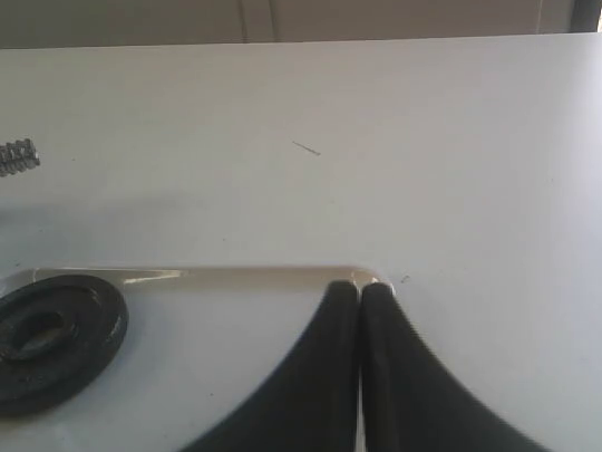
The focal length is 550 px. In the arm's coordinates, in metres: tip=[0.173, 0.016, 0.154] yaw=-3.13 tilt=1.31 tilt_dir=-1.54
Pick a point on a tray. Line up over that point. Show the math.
Tray: at (223, 276)
Going straight down, the gripper lands: below the picture
Offset right in the picture ≈ -0.103 m
Offset up in the picture ≈ 0.191 m
Picture right, in the arm's axes = (cos(yaw), sin(yaw)) = (cos(-3.13), sin(-3.13)) = (-1.000, -0.012)
Picture up, in the arm's axes = (-sin(yaw), cos(yaw)) = (0.012, -1.000)
Move = offset right · picture right + offset up · picture up = -0.103 · (-1.000, -0.012) + 0.191 · (0.012, -1.000) = (0.105, -0.190) m
New position = tip + move = (0.173, 0.016) + (0.105, -0.190) = (0.278, -0.174) m
Distance to move = √(0.105² + (-0.190)²) = 0.217 m
Lined up to begin with (within 0.02 m)? 0.217 ≥ 0.02, so no
